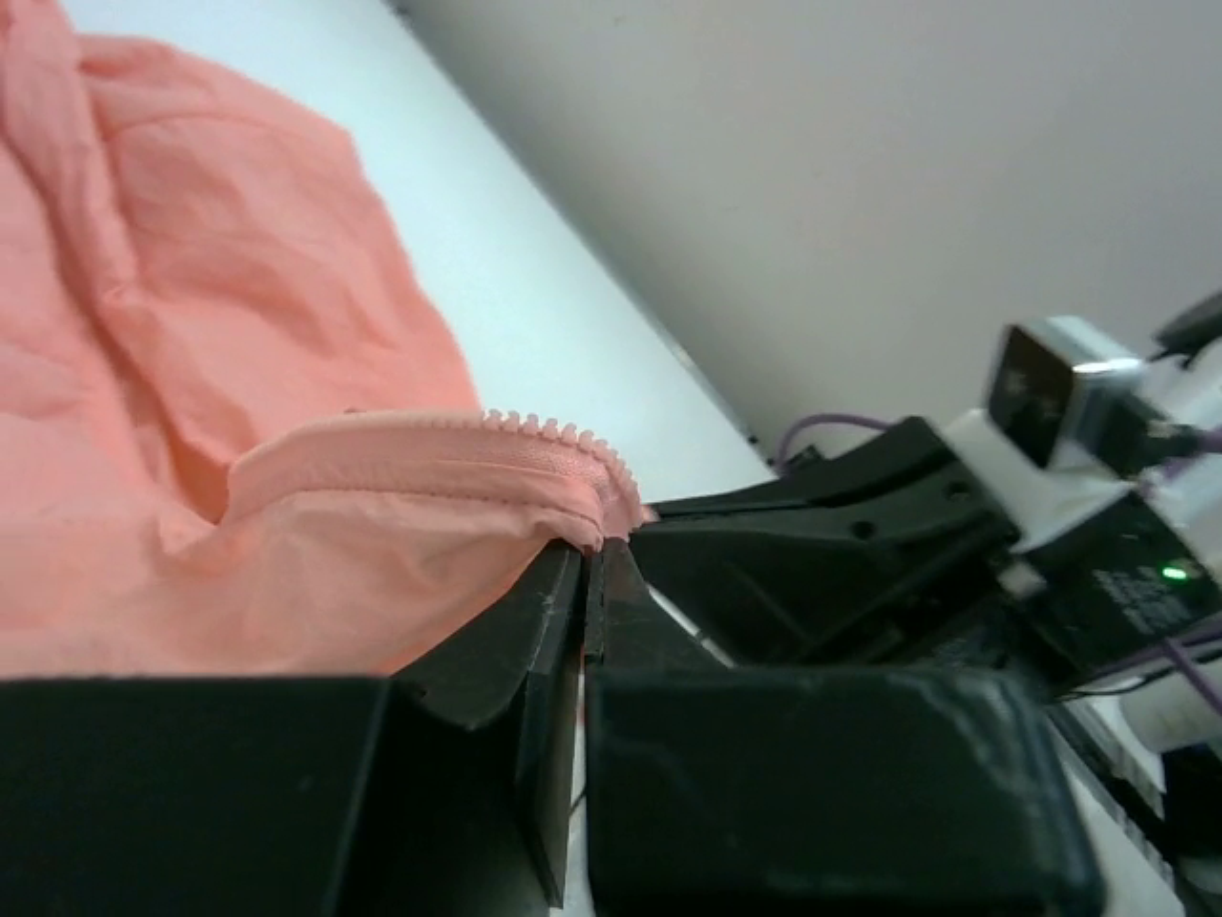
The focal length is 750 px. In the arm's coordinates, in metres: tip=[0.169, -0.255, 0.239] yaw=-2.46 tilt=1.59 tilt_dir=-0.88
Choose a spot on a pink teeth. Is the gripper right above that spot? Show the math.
Pink teeth: pixel (554, 436)
Where the gripper would land: (586, 550)
Error right in the picture ≈ -0.020 m
Error up in the picture ≈ 0.007 m
Picture right, in the arm's axes = (cos(yaw), sin(yaw)) = (cos(-2.46), sin(-2.46)) = (-0.777, -0.630)
Picture up, in the arm's axes = (-sin(yaw), cos(yaw)) = (0.630, -0.777)
Move = error right × picture right + error up × picture up = -0.020 × (-0.777, -0.630) + 0.007 × (0.630, -0.777) = (0.020, 0.007) m
New position = tip + move = (0.169, -0.255) + (0.020, 0.007) = (0.189, -0.248) m
Length of the move = √(0.020² + 0.007²) = 0.021 m
Lined up (within 0.02 m)? 0.021 ≥ 0.02, so no
